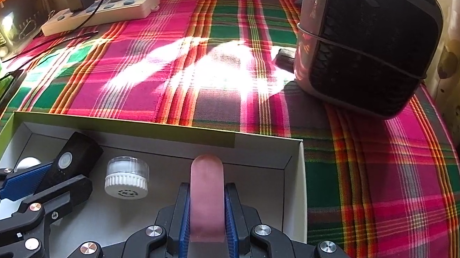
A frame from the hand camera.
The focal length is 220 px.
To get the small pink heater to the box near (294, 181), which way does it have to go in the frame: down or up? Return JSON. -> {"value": "down"}
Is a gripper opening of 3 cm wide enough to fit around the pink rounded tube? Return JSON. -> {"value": true}
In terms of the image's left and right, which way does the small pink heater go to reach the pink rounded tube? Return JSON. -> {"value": "left"}
